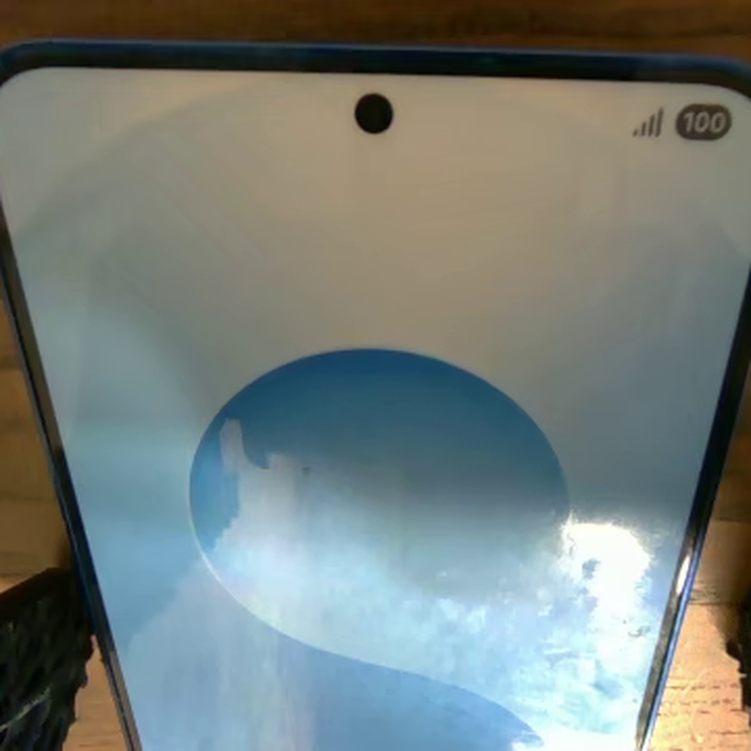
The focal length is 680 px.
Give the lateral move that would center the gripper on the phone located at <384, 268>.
Best guess: 3 millimetres to the left.
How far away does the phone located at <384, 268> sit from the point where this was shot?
Somewhere near 69 millimetres.
